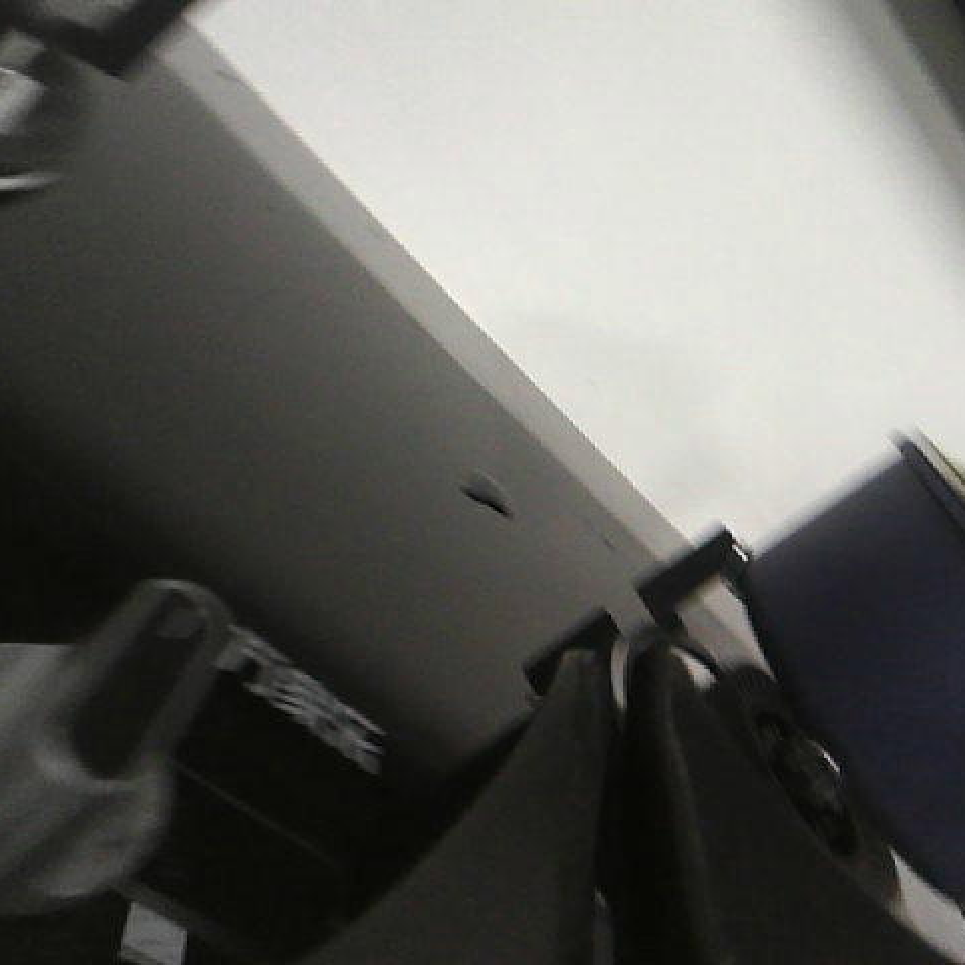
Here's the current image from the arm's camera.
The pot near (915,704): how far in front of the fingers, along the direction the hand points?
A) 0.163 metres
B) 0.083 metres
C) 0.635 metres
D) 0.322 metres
A
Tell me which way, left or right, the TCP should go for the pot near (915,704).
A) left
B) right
B
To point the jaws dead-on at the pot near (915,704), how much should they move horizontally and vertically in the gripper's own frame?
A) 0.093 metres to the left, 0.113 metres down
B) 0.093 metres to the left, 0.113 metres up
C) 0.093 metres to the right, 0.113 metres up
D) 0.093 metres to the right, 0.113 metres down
D
